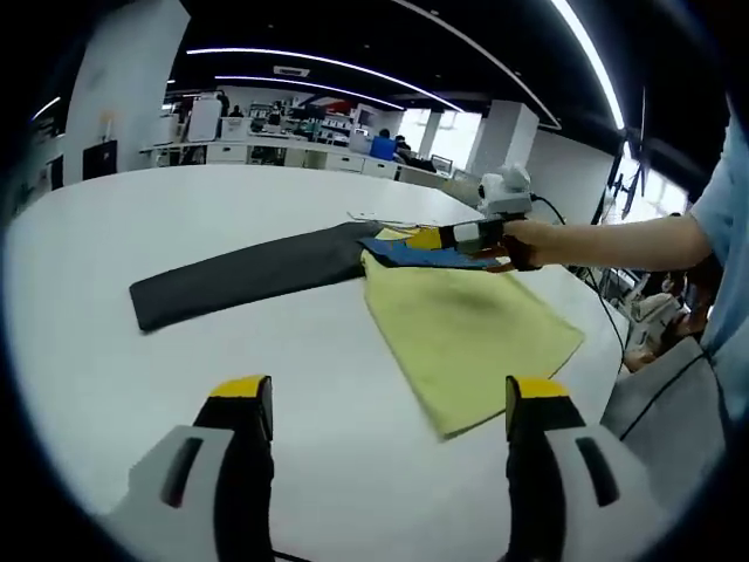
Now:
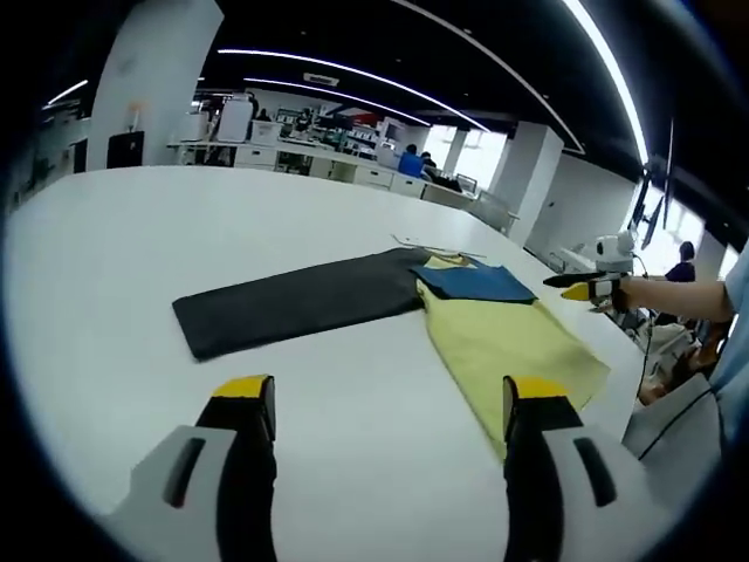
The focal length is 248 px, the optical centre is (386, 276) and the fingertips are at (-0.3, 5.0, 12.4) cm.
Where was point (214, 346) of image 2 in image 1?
[159, 319]
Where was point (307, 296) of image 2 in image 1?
[250, 270]
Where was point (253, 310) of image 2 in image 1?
[198, 286]
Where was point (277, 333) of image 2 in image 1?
[216, 304]
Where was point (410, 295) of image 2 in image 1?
[351, 264]
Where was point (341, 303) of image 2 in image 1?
[280, 275]
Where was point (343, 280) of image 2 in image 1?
[287, 254]
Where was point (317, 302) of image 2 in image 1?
[259, 275]
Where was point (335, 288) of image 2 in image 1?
[277, 261]
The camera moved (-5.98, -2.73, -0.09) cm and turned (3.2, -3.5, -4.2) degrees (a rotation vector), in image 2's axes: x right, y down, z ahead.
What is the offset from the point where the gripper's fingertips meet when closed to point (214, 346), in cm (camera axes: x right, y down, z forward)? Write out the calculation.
Same point in image 1: (159, 319)
Lens distortion: too large to triangulate
Depth ≈ 17.9 cm
Right of the camera ≈ -15.7 cm
Down from the camera ≈ 6.4 cm
From the fingertips = (right, down, depth) - fingertips = (-15.7, 6.4, 17.9) - (-0.3, 5.0, 12.4) = (-15.4, 1.4, 5.5) cm
If I closed now, would that point be between the fingertips? no
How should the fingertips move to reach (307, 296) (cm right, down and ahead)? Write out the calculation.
Same point in image 1: (250, 270)
Lens distortion: too large to triangulate
Depth ≈ 28.6 cm
Right of the camera ≈ -9.5 cm
Down from the camera ≈ 2.5 cm
From the fingertips = (right, down, depth) - fingertips = (-9.5, 2.5, 28.6) - (-0.3, 5.0, 12.4) = (-9.2, -2.5, 16.2) cm
If I closed now, would that point be between the fingertips? no
